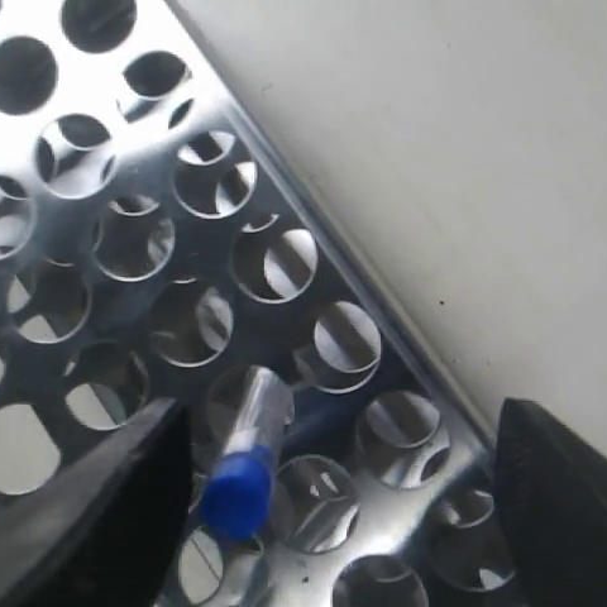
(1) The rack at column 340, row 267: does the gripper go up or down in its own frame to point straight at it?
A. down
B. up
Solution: B.
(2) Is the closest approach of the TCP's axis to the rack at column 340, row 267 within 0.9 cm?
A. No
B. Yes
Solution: A.
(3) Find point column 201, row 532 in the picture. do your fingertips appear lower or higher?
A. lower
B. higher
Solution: B.
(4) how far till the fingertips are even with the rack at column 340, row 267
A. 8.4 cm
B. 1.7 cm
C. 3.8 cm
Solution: C.
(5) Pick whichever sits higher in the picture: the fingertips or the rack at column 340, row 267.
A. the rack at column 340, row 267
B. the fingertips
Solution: A.
